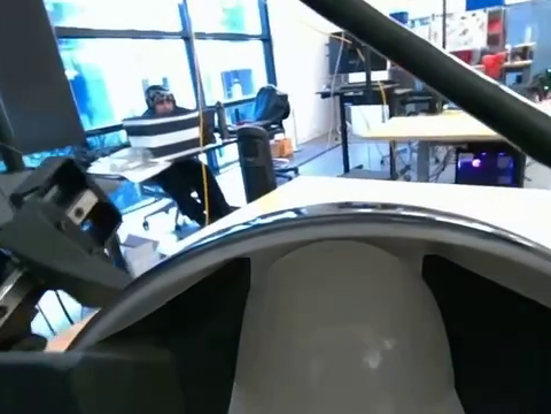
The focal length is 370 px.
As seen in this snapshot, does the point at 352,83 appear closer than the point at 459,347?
No

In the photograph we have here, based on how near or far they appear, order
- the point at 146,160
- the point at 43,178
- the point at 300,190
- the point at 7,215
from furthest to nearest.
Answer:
the point at 146,160 → the point at 300,190 → the point at 7,215 → the point at 43,178

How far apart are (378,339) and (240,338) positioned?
3.5cm

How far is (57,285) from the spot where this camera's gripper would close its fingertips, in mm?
149

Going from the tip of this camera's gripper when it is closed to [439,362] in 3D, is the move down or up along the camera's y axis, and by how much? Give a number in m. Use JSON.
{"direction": "down", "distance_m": 0.019}

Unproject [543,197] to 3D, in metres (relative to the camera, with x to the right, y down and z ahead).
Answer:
(0.751, -0.027, 0.977)

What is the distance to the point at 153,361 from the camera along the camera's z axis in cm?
5.4

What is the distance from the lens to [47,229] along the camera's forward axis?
0.186 m

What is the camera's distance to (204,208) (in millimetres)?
2849

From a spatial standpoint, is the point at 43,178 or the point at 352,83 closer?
the point at 43,178

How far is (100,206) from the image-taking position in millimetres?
236

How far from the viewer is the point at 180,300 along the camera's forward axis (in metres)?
0.077

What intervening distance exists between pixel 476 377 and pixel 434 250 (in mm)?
28

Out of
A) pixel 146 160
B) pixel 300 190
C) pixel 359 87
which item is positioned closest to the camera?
pixel 300 190

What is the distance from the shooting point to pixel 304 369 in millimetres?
97

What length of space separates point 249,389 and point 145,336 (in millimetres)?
44

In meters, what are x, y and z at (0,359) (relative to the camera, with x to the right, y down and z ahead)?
(-0.026, 0.014, 0.037)

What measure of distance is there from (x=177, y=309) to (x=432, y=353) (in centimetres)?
6.1

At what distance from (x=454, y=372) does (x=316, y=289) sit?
0.038 metres

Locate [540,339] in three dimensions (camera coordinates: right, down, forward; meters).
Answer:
(0.043, 0.022, 0.057)

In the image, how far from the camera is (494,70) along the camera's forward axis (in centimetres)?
321.4

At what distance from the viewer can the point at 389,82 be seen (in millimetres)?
3259

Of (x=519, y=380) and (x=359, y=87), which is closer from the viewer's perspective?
(x=519, y=380)

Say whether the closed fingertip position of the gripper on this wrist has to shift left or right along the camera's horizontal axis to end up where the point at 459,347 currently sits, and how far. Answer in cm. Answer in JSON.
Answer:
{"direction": "right", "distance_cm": 2.3}

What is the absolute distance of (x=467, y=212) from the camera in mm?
965

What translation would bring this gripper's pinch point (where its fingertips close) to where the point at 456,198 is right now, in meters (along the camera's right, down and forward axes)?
(0.520, -0.045, 0.957)

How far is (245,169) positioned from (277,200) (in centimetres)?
29.3
